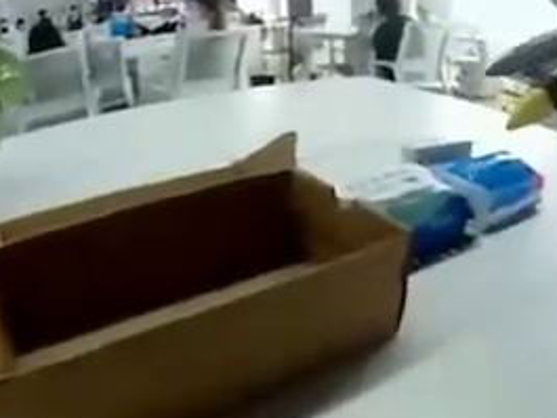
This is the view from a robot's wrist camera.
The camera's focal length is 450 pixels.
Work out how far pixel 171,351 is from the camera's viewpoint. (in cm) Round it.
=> 22 cm
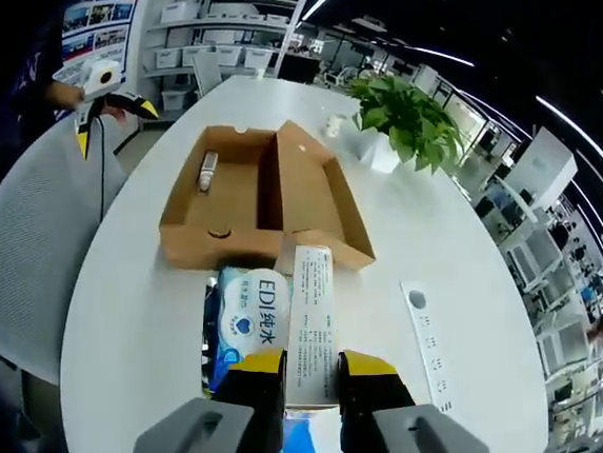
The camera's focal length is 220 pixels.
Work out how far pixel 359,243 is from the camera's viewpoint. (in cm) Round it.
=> 37 cm
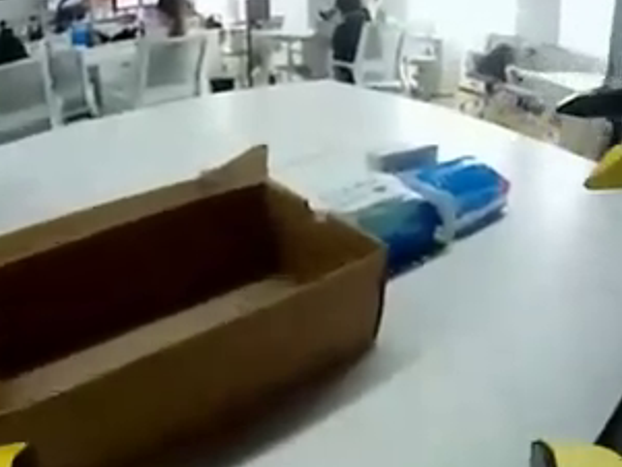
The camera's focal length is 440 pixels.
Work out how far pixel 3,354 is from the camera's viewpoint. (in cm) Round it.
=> 28 cm
